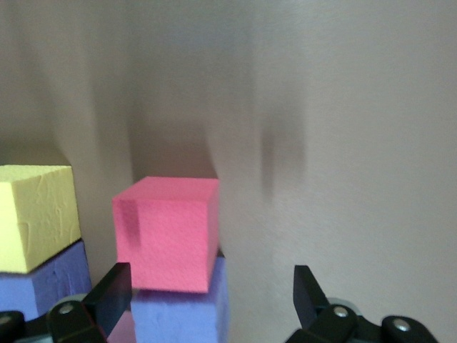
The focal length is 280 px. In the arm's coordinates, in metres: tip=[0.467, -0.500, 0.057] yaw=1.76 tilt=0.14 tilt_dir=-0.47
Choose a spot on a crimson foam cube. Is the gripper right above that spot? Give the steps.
Crimson foam cube: pixel (168, 232)
Going straight down, the gripper lands at: (225, 234)
Offset right in the image ≈ -0.025 m
Offset up in the image ≈ 0.028 m
Image right, in the arm's axes = (cos(yaw), sin(yaw)) = (cos(1.76), sin(1.76)) = (-0.188, 0.982)
Image up, in the arm's axes = (-sin(yaw), cos(yaw)) = (-0.982, -0.188)
Move = offset right × image right + offset up × image up = -0.025 × (-0.188, 0.982) + 0.028 × (-0.982, -0.188) = (-0.023, -0.030) m
Target = tip + move = (0.467, -0.500) + (-0.023, -0.030) = (0.444, -0.530) m
Distance to move = √((-0.023)² + (-0.030)²) = 0.038 m
Lined up (within 0.02 m)? 0.038 ≥ 0.02, so no
